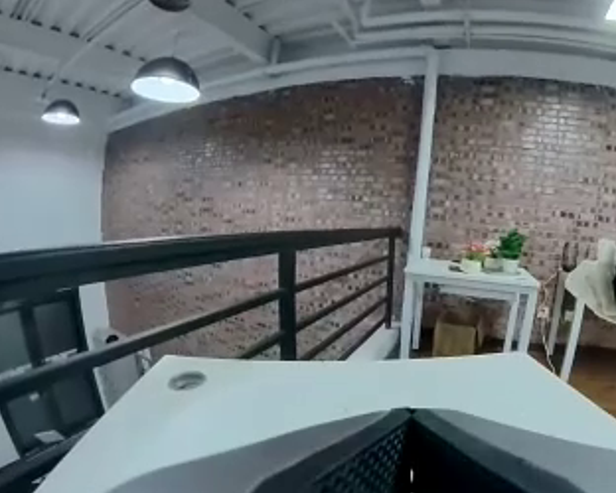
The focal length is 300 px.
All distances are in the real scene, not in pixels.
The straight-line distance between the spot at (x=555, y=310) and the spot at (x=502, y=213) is 0.97 metres.
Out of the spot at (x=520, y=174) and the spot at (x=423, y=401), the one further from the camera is the spot at (x=520, y=174).
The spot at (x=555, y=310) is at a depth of 1.87 metres.
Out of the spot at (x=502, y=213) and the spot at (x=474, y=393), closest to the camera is the spot at (x=474, y=393).
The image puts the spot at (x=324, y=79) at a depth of 2.94 metres.
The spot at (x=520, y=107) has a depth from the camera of 1.99 metres.
